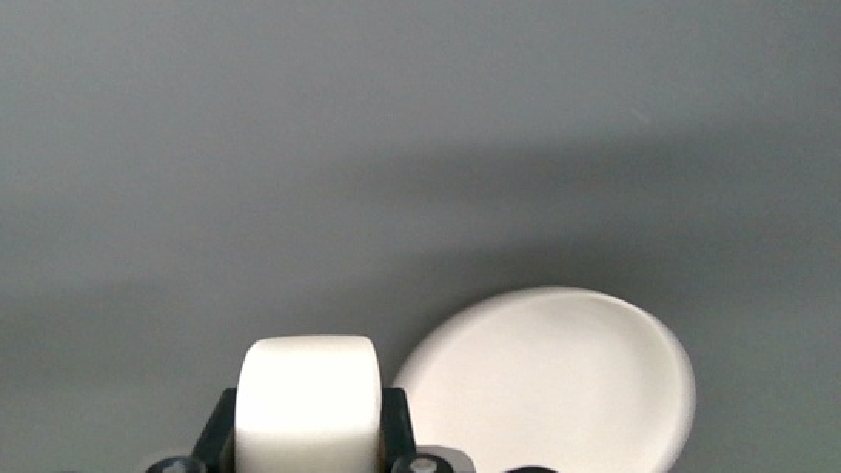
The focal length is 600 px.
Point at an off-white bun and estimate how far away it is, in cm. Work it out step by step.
Position in the image: (307, 449)
Opposite edges: (234, 460), (378, 460)
Apparent size = 378 - 234 = 144 px
Actual size ~ 3.2 cm
Depth = focal length * actual size / apparent size = 600 * 3.2 / 144 = 13.3 cm
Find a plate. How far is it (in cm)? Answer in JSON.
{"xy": [566, 395], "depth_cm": 41.6}
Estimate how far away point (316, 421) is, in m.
0.131
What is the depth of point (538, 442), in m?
0.428
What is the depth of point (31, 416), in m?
0.390
